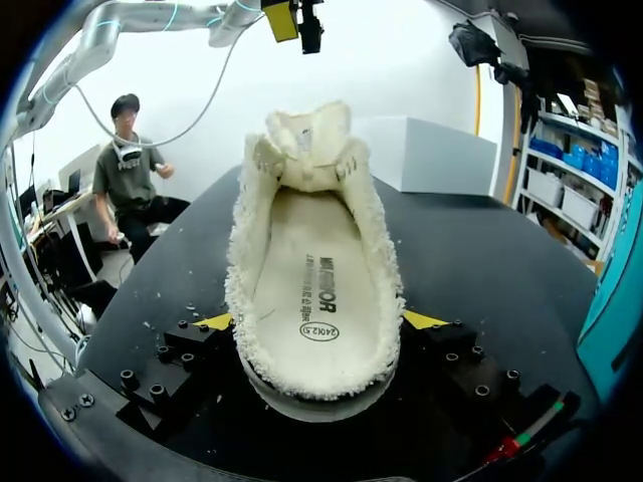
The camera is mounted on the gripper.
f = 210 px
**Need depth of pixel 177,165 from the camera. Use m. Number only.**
1.30

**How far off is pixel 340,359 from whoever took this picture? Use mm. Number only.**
76

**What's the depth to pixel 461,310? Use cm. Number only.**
13

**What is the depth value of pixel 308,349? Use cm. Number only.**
8

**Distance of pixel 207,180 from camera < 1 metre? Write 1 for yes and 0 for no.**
0

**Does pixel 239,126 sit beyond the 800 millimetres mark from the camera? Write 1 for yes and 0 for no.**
1

